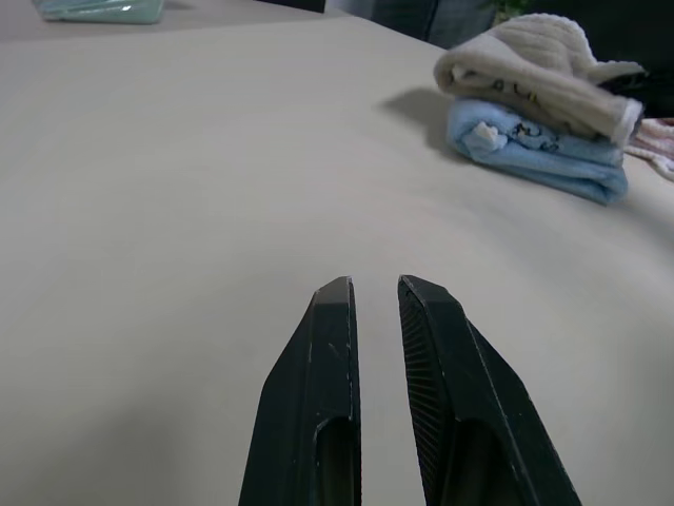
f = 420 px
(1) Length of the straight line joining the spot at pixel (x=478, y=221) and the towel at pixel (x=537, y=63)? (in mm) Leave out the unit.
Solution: 158
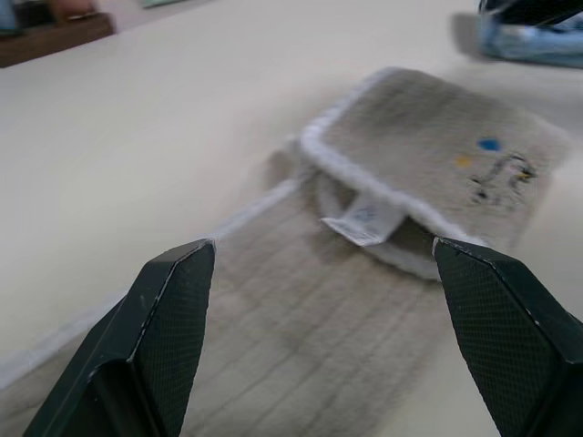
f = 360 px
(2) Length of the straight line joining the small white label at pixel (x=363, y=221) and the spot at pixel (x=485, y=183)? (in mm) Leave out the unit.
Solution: 63
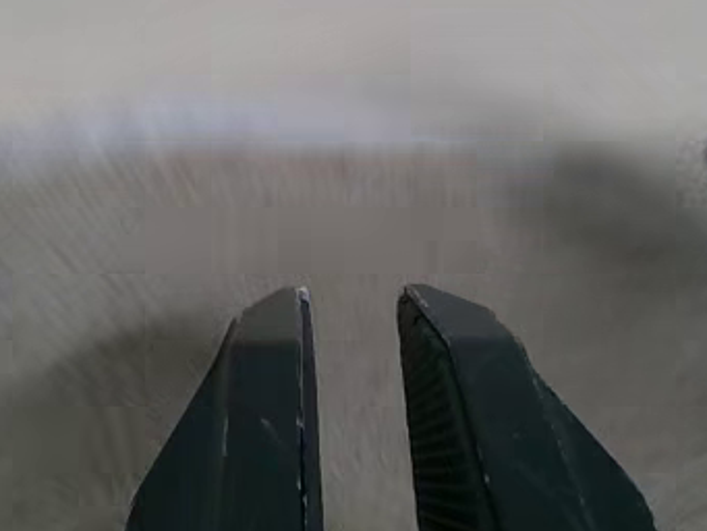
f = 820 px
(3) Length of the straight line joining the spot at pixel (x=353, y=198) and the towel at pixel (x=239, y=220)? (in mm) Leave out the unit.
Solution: 33
